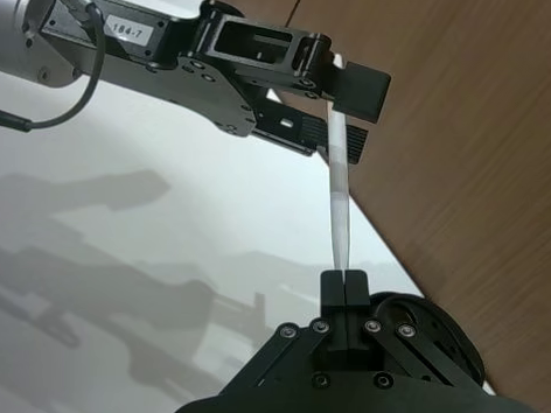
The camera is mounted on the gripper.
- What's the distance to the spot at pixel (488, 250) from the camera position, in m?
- 0.401 meters
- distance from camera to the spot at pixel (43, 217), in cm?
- 34.1 centimeters
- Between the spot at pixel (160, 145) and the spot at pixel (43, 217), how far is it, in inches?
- 5.3 inches
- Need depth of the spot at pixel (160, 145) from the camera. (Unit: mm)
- 445 millimeters
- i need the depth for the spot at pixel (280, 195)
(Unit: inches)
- 18.6 inches
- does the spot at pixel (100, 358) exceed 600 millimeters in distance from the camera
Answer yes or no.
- no
